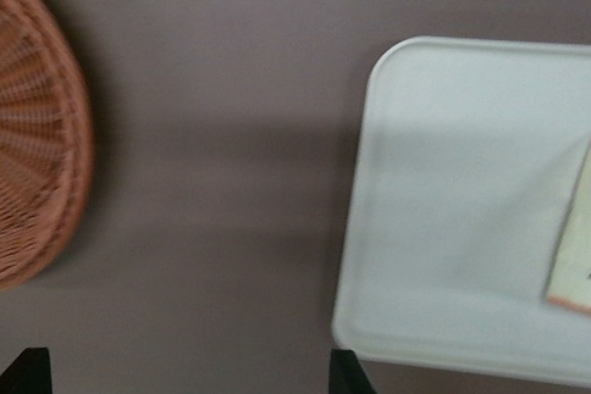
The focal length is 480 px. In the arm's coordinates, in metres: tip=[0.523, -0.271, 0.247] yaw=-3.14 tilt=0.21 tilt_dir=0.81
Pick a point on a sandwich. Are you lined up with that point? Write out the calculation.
Sandwich: at (589, 239)
Where the gripper would land: (254, 177)
Error right in the picture ≈ 0.257 m
Error up in the picture ≈ -0.040 m
Picture right, in the arm's axes = (cos(yaw), sin(yaw)) = (cos(-3.14), sin(-3.14)) = (-1.000, -0.002)
Picture up, in the arm's axes = (-sin(yaw), cos(yaw)) = (0.002, -1.000)
Move = error right · picture right + error up · picture up = 0.257 · (-1.000, -0.002) + (-0.040) · (0.002, -1.000) = (-0.257, 0.039) m
Target = tip + move = (0.523, -0.271) + (-0.257, 0.039) = (0.266, -0.232) m
Distance to move = √((-0.257)² + 0.039²) = 0.260 m
Lined up (within 0.02 m)? 0.260 ≥ 0.02, so no
